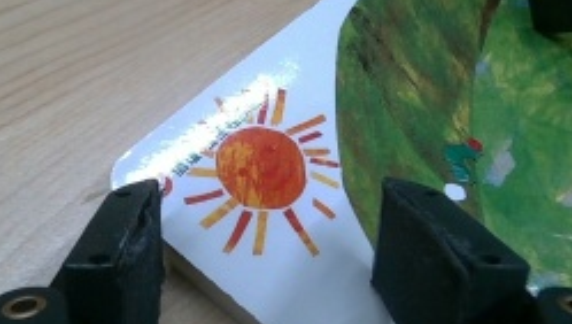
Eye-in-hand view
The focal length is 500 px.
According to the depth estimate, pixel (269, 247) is 3.9in from the camera.
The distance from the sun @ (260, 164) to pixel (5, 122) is 2.7in.
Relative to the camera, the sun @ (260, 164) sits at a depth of 4.4in.
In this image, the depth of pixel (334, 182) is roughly 4.4in.
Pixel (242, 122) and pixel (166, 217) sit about 1.3in from each other.
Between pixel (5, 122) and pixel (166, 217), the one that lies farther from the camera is pixel (5, 122).
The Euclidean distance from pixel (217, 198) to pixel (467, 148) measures 2.6in.
